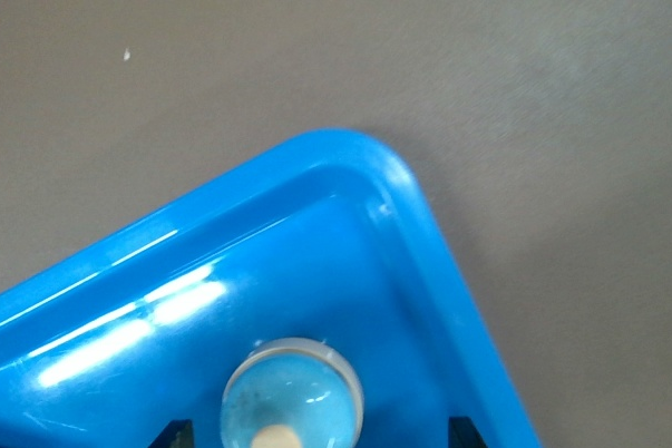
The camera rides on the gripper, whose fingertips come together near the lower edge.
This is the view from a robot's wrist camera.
In the eye-in-hand camera, the up/down gap between the gripper's aim and the tray @ [315, 242] is 2.7 inches up.
